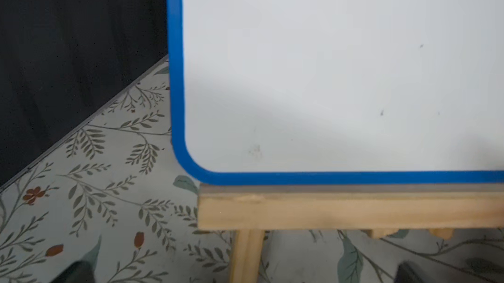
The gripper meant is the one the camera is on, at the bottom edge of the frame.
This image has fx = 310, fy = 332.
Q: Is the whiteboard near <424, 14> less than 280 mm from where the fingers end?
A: Yes.
